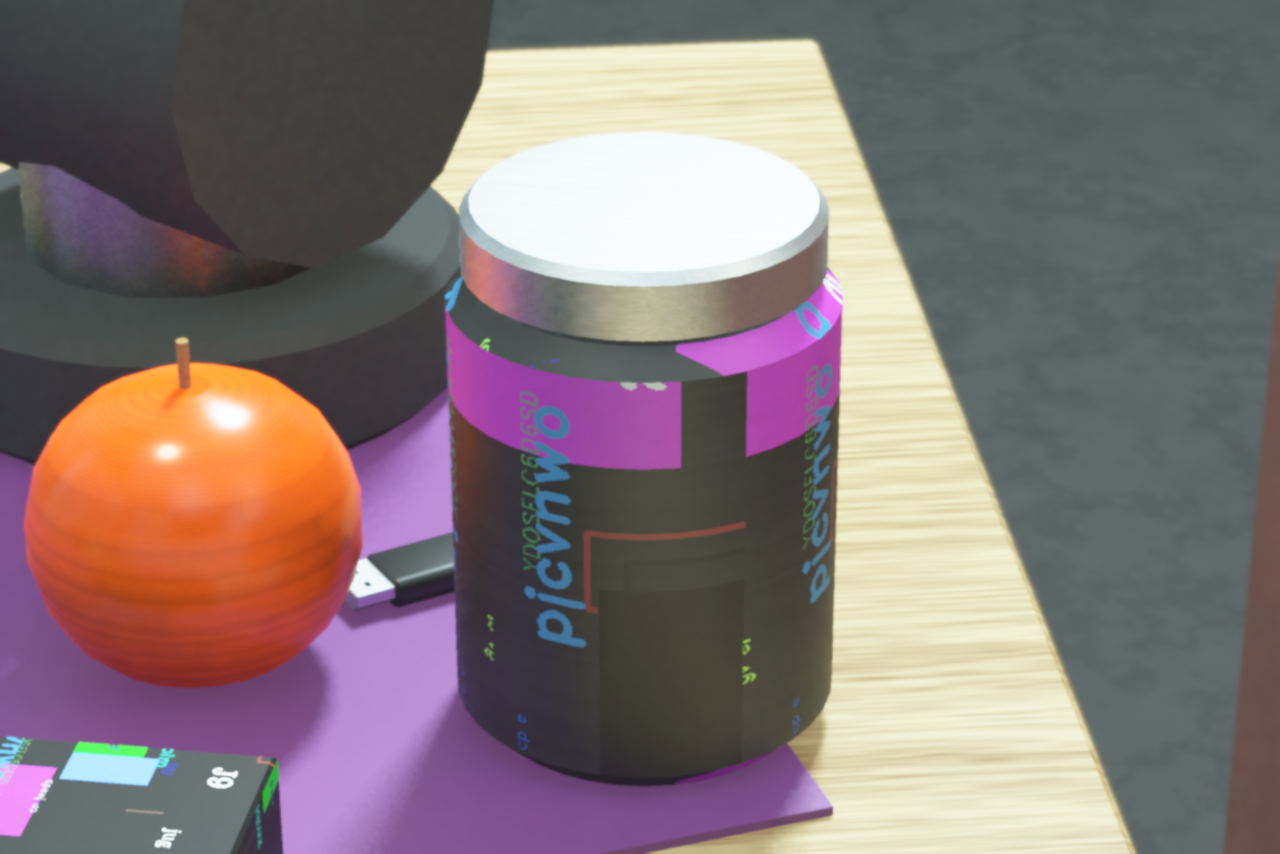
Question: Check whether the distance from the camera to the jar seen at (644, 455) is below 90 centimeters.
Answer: yes

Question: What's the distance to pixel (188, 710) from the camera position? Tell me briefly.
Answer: Estimated at 68.1 centimeters.

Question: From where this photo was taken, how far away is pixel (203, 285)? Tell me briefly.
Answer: Depth: 77.4 centimeters.

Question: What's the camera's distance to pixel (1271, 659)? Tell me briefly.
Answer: Close to 112.3 centimeters.

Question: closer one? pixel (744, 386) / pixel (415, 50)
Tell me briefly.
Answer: Looks like pixel (744, 386).

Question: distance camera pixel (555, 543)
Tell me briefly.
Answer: Pixel (555, 543) sits about 62.8 centimeters away.

